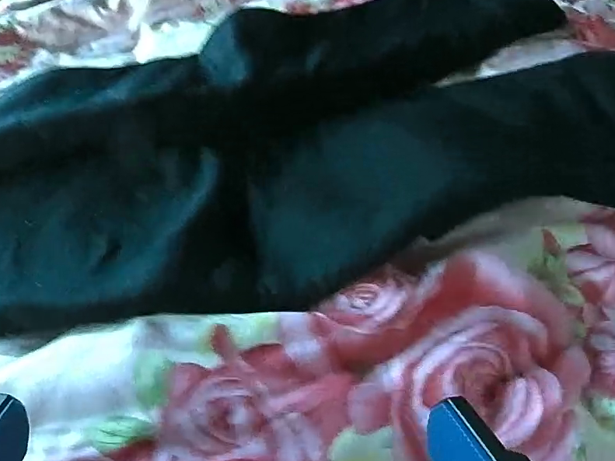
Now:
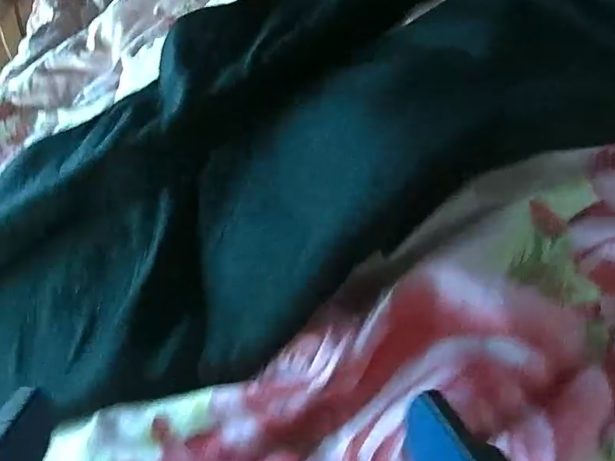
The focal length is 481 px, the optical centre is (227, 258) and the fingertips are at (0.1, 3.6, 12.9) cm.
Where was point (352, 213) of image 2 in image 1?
[404, 209]
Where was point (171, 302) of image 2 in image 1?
[222, 238]
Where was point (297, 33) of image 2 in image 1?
[356, 60]
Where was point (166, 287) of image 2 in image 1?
[216, 224]
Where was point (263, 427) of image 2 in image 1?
[328, 347]
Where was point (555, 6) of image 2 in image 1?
[572, 108]
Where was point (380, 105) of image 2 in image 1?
[429, 138]
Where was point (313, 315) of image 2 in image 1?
[369, 270]
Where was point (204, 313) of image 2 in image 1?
[255, 254]
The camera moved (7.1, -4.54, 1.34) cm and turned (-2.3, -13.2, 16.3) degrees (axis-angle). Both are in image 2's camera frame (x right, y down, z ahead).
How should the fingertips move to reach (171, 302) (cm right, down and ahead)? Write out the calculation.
Match in image 1: (222, 238)
Lens distortion: small
With the camera's turn undone = (222, 238) rotated by (2.3, 13.2, -16.3) degrees = (325, 204)
Shift in x = 325 - 171 = 154 px
Pixels from centre = 325 - 227 = 98 px
Depth = (focal length * move right - pixels from centre * move ahead) / shift = (481 * 7.1 - 98 * 1.34) / 154 = (3415.1 - 131.32) / 154 = 3283.78 / 154 = 21.3 cm
Right of the camera = (x - centre x) * depth / focal length = (171 - 227) * 21.3 / 481 = -2.5 cm
Down from the camera = (y - centre y) * depth / focal length = (302 - 258) * 21.3 / 481 = 1.9 cm
Offset = (right, down, depth) - fingertips = (-2.5, 1.9, 21.3) - (0.1, 3.6, 12.9) = (-2.6, -1.7, 8.4) cm
If I closed now, would that point be between the fingertips? no
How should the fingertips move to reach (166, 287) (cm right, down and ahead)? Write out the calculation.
Match in image 1: (216, 224)
Lens distortion: small
With the camera's turn undone = (216, 224) rotated by (2.3, 13.2, -16.3) degrees = (315, 192)
Shift in x = 315 - 166 = 149 px
Pixels from centre = 315 - 227 = 88 px
Depth = (focal length * move right - pixels from centre * move ahead) / shift = (481 * 7.1 - 88 * 1.34) / 149 = (3415.1 - 117.92) / 149 = 3297.18 / 149 = 22.1 cm
Right of the camera = (x - centre x) * depth / focal length = (166 - 227) * 22.1 / 481 = -2.8 cm
Down from the camera = (y - centre y) * depth / focal length = (287 - 258) * 22.1 / 481 = 1.3 cm
Offset = (right, down, depth) - fingertips = (-2.8, 1.3, 22.1) - (0.1, 3.6, 12.9) = (-2.9, -2.3, 9.2) cm
If I closed now, would that point be between the fingertips? no
